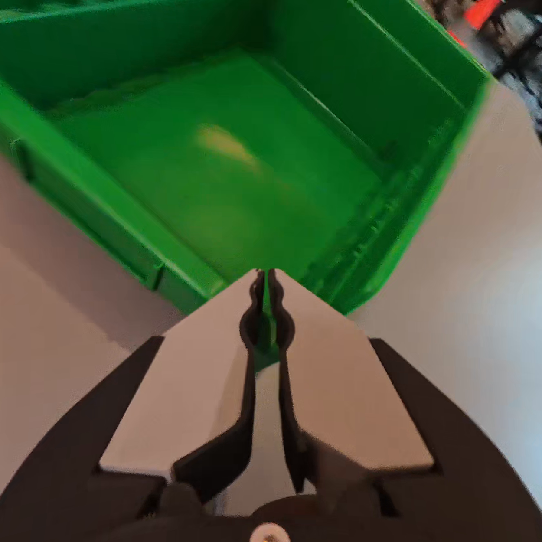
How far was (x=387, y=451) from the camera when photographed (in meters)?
0.06

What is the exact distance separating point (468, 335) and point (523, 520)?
10.48 inches

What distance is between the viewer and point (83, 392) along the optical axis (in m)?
0.15

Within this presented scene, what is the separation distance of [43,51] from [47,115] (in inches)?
1.33

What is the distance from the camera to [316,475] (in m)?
0.07

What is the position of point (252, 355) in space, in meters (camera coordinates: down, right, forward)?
(0.024, -0.005, 0.093)

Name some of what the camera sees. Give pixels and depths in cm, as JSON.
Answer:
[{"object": "green bin", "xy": [324, 38], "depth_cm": 31.3}]

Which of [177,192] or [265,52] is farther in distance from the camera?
[265,52]

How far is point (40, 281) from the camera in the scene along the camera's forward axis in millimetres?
169

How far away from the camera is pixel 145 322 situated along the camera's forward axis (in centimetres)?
18.0

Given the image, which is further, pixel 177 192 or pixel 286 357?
pixel 177 192

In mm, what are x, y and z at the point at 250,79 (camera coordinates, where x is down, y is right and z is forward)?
(-162, -18, 321)

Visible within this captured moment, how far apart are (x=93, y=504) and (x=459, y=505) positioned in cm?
6.1

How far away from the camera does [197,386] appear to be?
0.08 meters

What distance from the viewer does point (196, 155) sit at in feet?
0.81

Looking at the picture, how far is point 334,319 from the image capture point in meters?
0.10

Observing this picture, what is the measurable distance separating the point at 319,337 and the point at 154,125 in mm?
211
